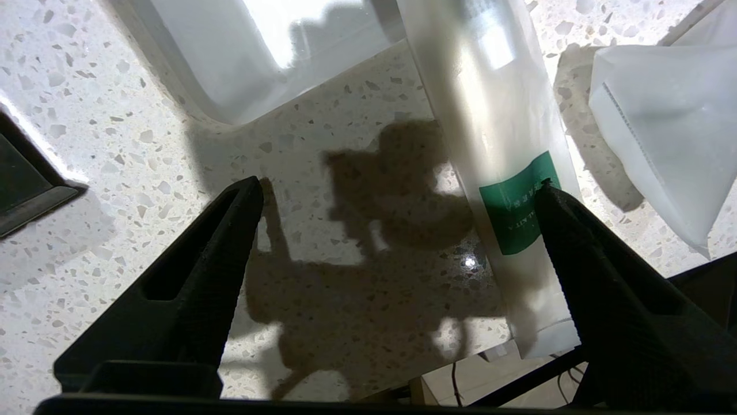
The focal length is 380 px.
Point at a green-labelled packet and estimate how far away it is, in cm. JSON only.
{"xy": [506, 172], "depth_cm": 12.2}
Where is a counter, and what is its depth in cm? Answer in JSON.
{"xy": [87, 116], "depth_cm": 12.6}
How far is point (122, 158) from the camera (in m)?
0.131
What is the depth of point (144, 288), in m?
0.087
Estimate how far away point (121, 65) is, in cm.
12.0
